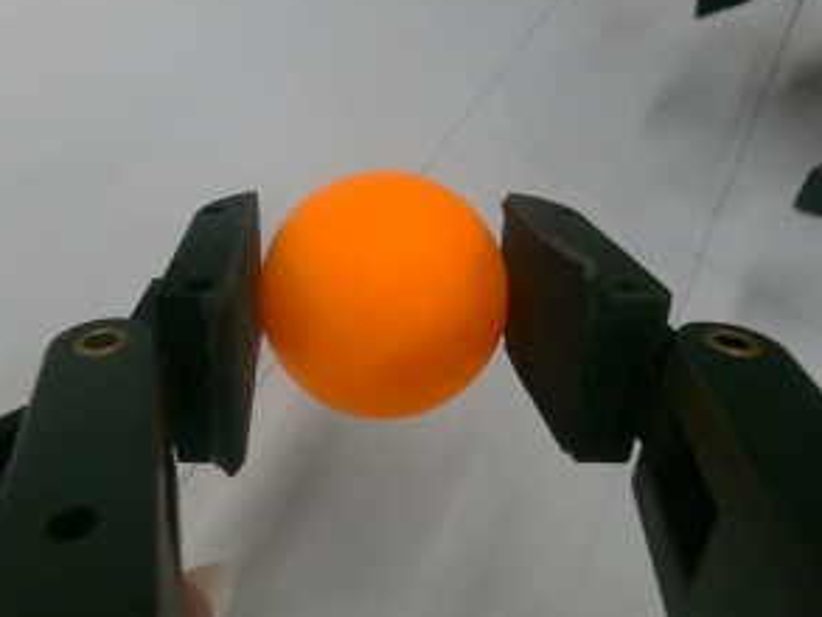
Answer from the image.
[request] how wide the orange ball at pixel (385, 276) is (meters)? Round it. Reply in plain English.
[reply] The true width of the orange ball at pixel (385, 276) is 0.04 meters.
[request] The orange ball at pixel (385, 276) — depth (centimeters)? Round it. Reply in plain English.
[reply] Along the camera's viewing axis, the orange ball at pixel (385, 276) is 9 centimeters out.
